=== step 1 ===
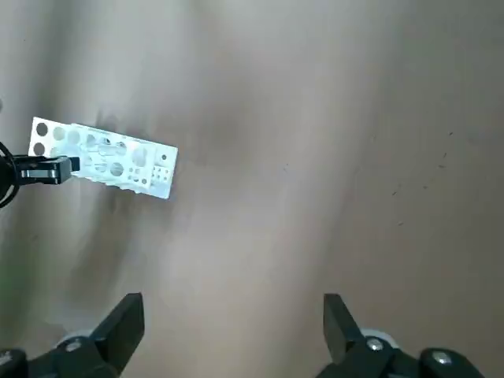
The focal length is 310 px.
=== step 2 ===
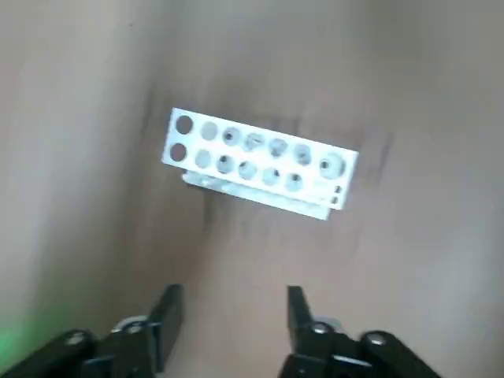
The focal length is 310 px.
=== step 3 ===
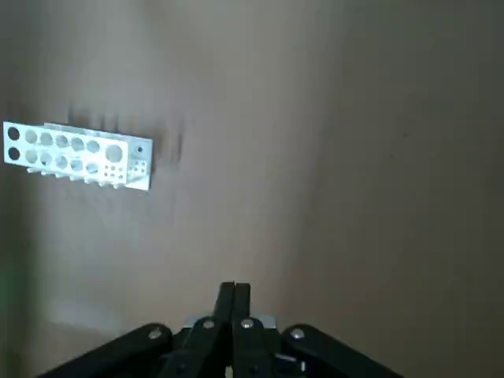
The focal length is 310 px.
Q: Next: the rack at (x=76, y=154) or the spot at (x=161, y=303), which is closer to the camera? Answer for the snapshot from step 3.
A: rack at (x=76, y=154)
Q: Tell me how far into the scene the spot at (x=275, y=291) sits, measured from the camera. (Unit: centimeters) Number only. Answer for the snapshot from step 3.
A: 60.9
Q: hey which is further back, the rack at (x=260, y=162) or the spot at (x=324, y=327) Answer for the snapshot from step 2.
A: rack at (x=260, y=162)
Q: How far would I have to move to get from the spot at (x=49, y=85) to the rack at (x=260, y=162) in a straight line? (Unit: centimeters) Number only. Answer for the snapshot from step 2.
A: 38.8
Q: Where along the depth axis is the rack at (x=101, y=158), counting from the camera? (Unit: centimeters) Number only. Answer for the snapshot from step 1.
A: 52.1
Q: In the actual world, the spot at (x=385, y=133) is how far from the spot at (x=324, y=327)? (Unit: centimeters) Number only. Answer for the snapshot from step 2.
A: 37.8
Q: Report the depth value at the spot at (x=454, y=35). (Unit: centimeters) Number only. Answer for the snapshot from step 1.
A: 49.0
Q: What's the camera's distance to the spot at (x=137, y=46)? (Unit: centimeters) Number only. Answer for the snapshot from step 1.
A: 56.1
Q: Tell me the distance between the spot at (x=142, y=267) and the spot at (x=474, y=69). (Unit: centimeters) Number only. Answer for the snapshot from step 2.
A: 55.9
